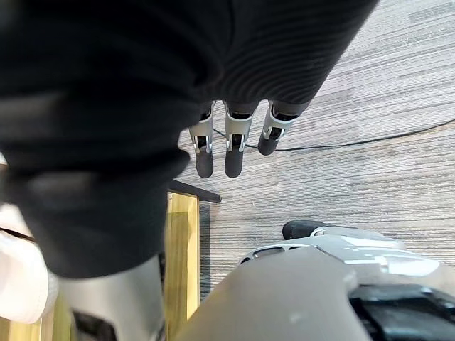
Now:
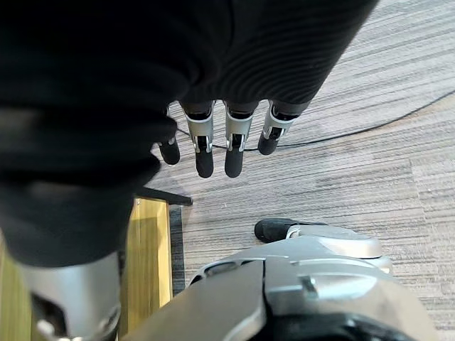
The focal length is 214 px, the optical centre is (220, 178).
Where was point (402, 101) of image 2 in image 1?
[449, 106]
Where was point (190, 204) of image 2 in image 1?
[219, 202]
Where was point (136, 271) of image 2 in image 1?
[166, 262]
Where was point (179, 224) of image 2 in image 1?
[207, 220]
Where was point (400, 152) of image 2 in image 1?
[445, 158]
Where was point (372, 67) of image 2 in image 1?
[417, 68]
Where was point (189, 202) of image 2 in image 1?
[218, 199]
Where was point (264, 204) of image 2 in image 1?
[293, 206]
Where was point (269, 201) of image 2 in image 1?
[299, 202]
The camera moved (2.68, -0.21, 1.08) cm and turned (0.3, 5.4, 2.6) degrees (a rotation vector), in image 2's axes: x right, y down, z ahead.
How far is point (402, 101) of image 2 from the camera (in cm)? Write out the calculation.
Same point in image 1: (449, 106)
Lens distortion: too large to triangulate
Estimated depth: about 47.0 cm
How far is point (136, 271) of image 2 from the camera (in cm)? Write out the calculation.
Same point in image 1: (166, 262)
Lens distortion: small
With the camera's turn undone = (166, 262) rotated by (-0.3, -5.4, -2.6) degrees = (148, 269)
Parallax in x = 148 - 136 = 12 px
Pixels from centre = 148 - 220 = -72 px
Depth = (focal length * move right - pixels from centre * move ahead) / parallax = (214 * 2.68 - (-72) * 1.08) / 12 = (573.52 - (-77.76)) / 12 = 651.28 / 12 = 54.3 cm
